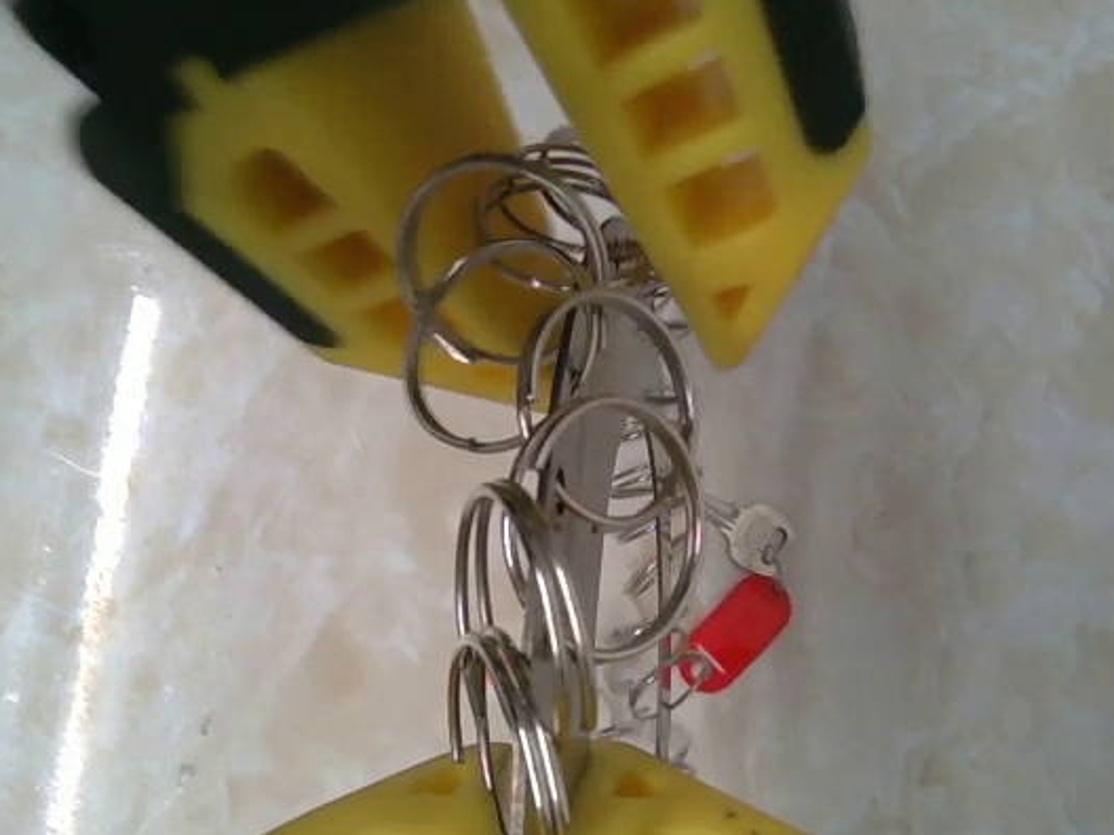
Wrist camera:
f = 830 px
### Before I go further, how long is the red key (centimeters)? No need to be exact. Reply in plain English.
Around 5 cm long.

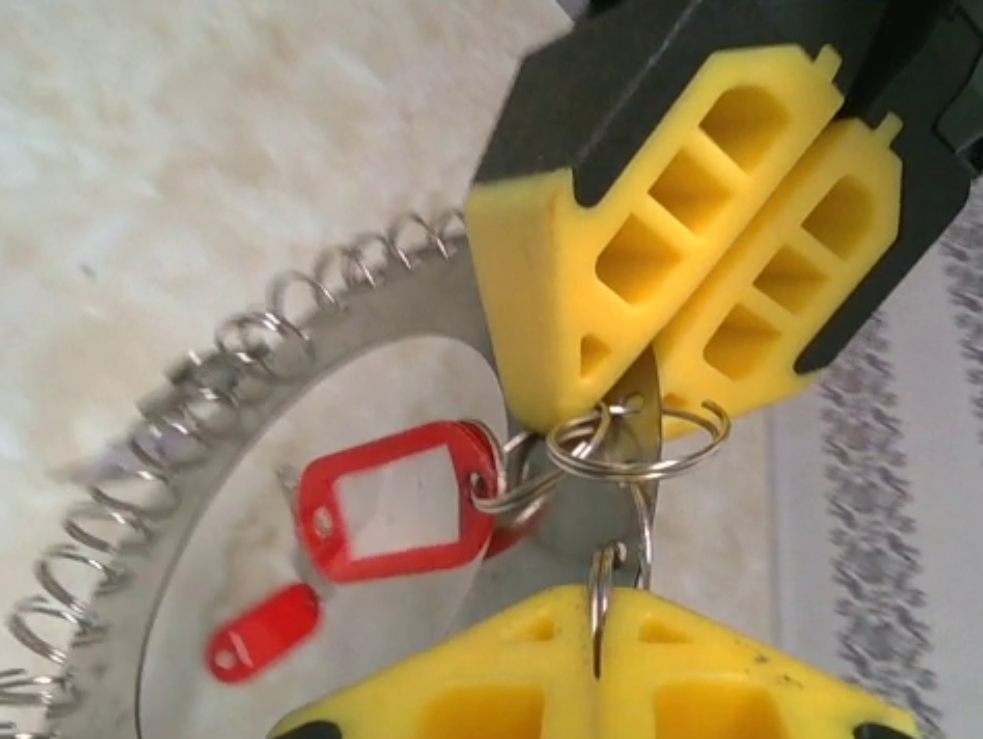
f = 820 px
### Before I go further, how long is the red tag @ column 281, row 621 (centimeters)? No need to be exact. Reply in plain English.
Around 5 cm long.

